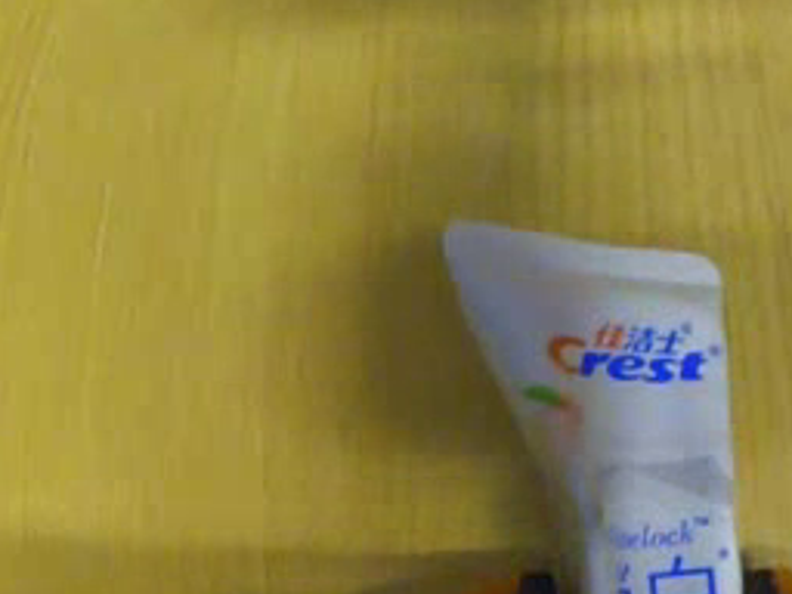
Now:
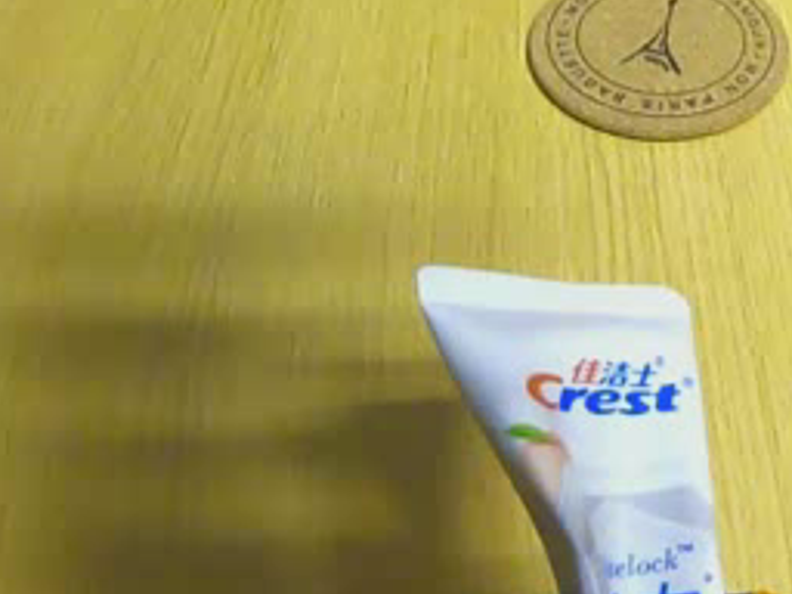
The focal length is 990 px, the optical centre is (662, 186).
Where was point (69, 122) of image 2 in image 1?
out of view
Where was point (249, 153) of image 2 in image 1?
out of view
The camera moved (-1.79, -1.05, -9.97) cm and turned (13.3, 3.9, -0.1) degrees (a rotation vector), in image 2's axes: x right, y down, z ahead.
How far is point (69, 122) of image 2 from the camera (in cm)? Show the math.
In image 1: out of view, so can't triangulate
Depth by eye ≈ 30.6 cm
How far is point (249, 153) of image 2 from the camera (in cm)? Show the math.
In image 1: out of view, so can't triangulate
Depth by eye ≈ 30.2 cm
